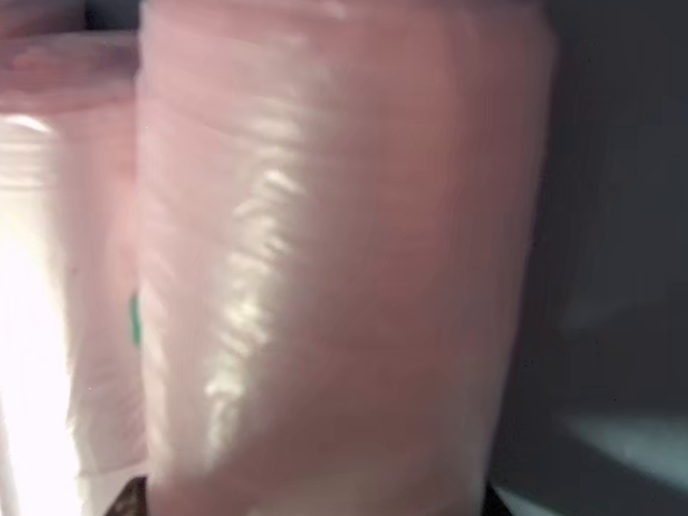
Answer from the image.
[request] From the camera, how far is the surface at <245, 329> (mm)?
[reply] The camera is 64 mm from the surface at <245, 329>.
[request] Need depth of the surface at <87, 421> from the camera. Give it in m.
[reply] The surface at <87, 421> sits about 0.098 m away.
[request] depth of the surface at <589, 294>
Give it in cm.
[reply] Looks like 8.7 cm.
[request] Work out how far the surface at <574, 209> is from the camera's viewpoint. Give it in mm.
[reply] It's about 83 mm away.
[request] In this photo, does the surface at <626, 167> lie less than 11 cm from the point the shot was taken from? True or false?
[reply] True.
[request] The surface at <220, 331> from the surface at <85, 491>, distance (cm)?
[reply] I'd say 5.6 cm.
